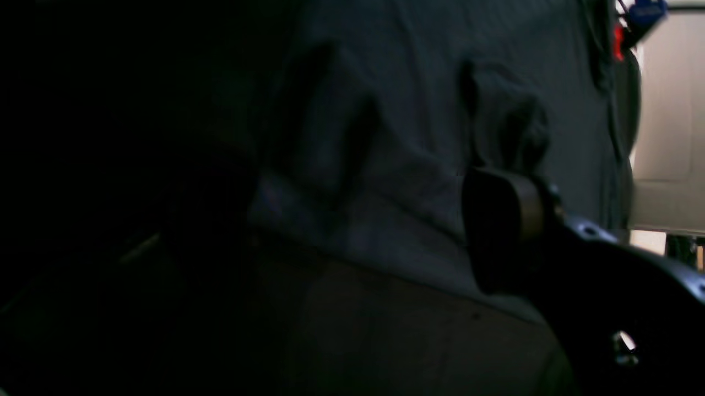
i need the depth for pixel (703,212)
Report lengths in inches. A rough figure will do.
21 in

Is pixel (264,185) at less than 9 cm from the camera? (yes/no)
No

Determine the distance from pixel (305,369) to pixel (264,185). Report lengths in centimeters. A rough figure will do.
8 cm

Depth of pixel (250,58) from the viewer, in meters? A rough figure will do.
0.11 m

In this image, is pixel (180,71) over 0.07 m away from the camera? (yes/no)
Yes

